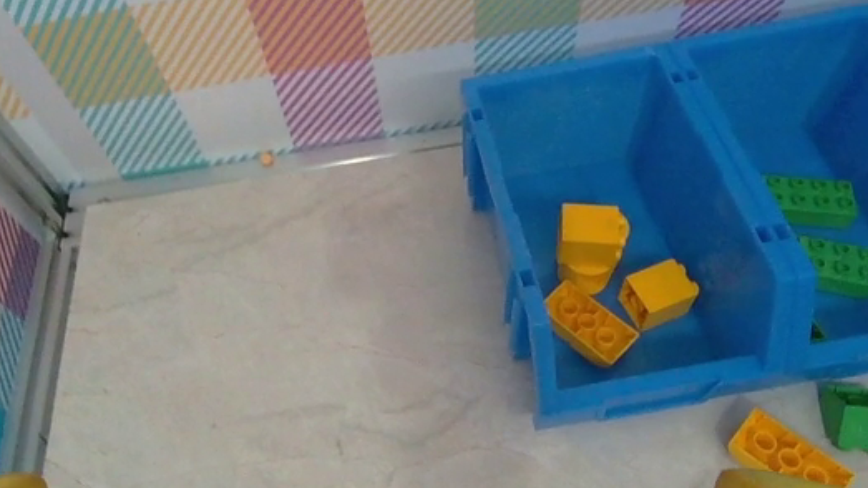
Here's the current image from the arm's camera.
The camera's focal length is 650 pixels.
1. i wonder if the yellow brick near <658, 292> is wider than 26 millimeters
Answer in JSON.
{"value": true}
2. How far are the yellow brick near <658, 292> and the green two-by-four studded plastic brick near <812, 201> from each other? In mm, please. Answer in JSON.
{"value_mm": 154}
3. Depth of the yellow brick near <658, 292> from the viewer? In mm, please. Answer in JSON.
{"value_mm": 454}
